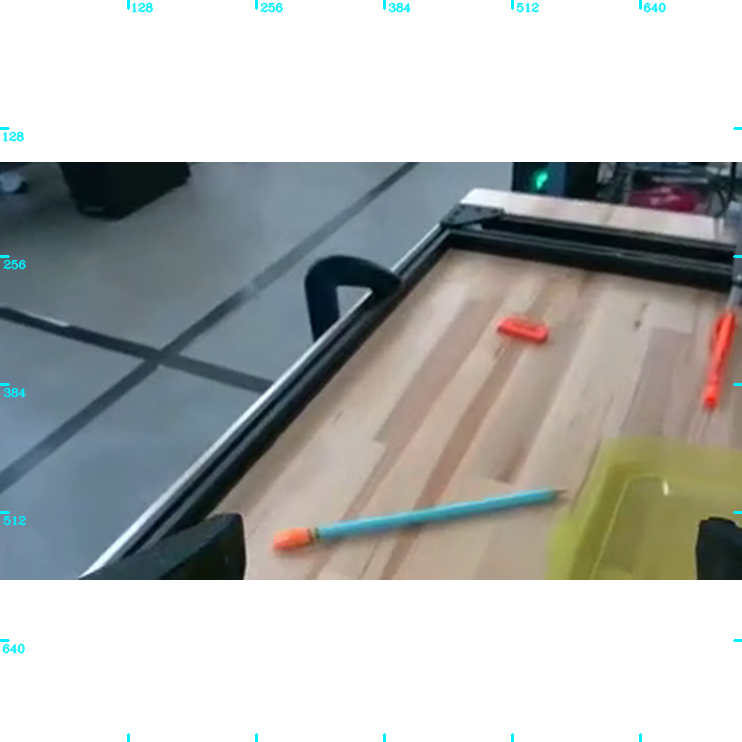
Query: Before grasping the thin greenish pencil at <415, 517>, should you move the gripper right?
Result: no
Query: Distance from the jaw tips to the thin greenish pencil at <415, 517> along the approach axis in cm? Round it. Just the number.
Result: 26
